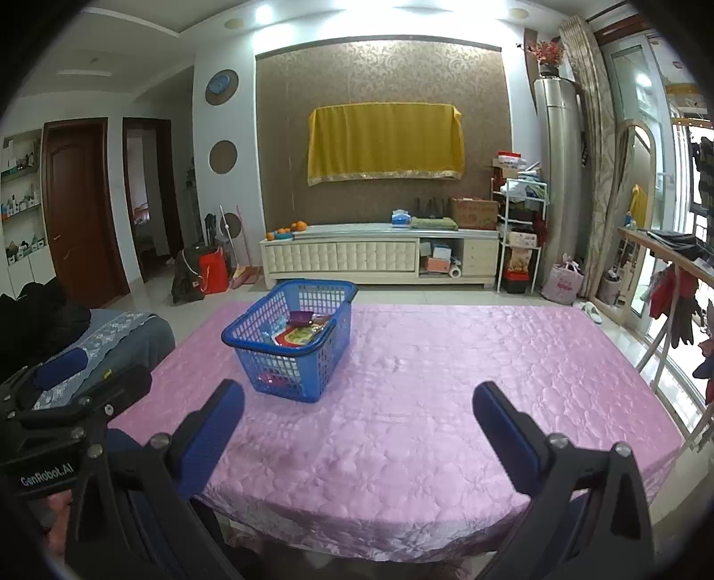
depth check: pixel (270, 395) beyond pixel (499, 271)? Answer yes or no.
no
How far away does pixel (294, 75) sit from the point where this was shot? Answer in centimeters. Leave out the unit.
155
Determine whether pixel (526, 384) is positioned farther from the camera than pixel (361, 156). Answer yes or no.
no
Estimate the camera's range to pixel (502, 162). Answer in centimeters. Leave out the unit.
159
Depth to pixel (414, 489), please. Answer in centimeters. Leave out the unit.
28
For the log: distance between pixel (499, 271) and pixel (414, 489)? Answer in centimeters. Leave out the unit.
180
